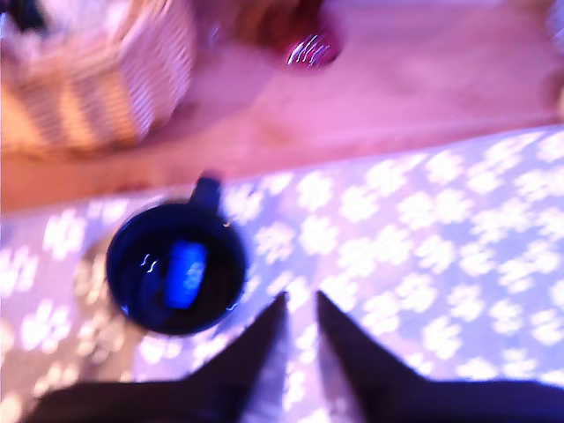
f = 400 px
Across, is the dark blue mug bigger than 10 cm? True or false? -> false
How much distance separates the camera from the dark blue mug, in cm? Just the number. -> 29.5
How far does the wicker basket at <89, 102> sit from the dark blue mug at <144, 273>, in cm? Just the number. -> 12.4
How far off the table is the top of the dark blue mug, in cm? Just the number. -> 9.3
